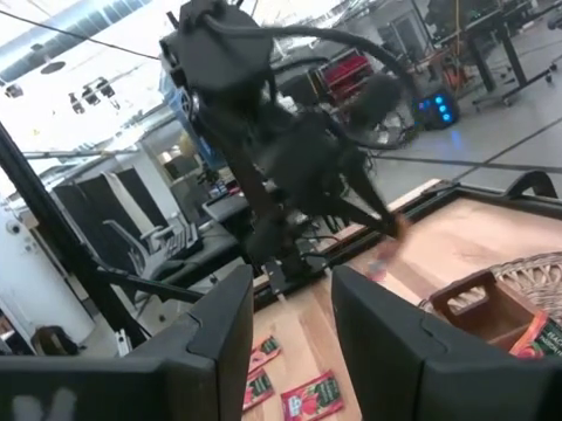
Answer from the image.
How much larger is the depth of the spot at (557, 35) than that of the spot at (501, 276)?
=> 12.7 feet
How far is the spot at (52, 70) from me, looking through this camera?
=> 12.6 feet
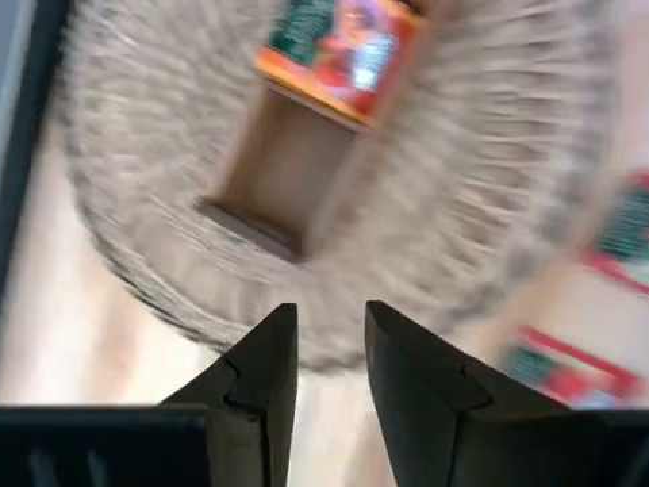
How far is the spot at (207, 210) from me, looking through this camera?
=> 0.8 feet
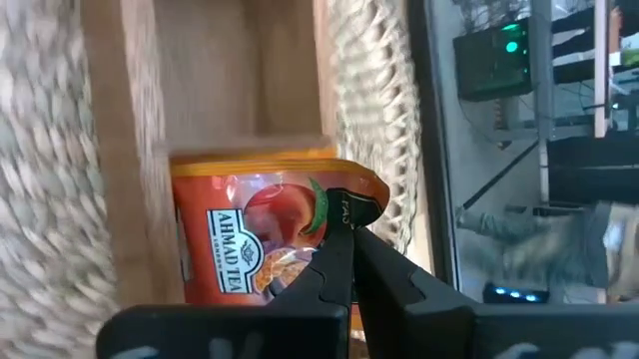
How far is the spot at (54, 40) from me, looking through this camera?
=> 0.4 feet
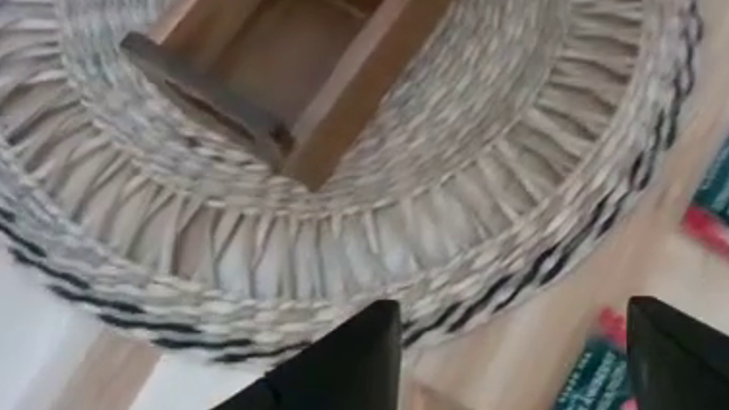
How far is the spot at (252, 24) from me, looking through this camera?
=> 1.0 feet
